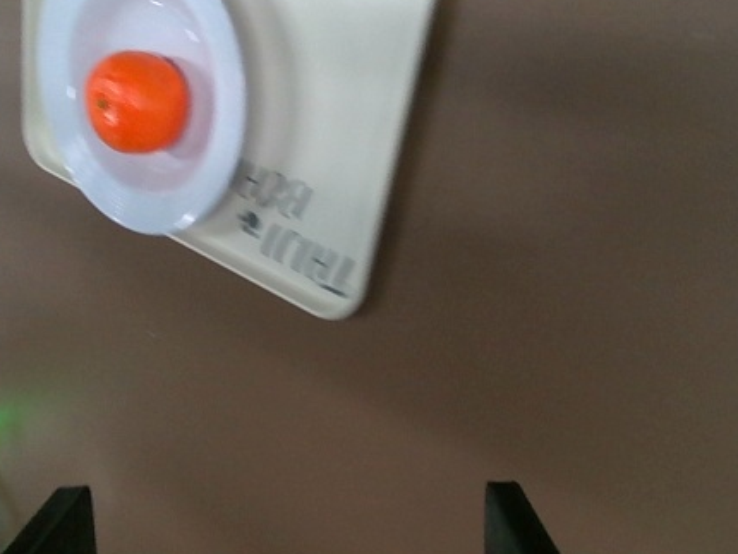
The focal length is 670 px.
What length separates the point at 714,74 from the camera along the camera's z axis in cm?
31.6

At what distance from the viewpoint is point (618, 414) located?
38.9 cm

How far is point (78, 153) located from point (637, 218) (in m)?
0.46

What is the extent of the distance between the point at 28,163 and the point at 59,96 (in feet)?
0.33

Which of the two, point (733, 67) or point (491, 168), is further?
point (491, 168)

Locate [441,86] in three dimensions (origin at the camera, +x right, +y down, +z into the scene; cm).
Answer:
(4.3, -11.2, 39.0)

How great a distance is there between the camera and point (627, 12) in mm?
328

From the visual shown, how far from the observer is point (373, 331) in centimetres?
46.6

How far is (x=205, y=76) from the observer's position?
481mm

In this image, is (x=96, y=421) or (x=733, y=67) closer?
(x=733, y=67)

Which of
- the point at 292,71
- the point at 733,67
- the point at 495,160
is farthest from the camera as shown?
the point at 292,71

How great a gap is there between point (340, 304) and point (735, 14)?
0.28m

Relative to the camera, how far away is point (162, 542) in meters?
0.68

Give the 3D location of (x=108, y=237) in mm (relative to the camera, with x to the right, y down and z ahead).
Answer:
(-239, -36, 598)

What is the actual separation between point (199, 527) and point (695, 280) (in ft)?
1.64

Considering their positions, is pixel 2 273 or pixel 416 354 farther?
pixel 2 273

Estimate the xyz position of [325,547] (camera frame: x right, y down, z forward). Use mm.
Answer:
(-36, 223, 551)

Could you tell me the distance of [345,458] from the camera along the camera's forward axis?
513mm

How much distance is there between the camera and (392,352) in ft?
1.52

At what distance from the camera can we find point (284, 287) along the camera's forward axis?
493 mm

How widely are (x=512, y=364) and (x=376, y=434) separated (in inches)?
5.00

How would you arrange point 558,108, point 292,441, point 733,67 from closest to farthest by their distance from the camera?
point 733,67 < point 558,108 < point 292,441

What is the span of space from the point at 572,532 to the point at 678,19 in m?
0.30
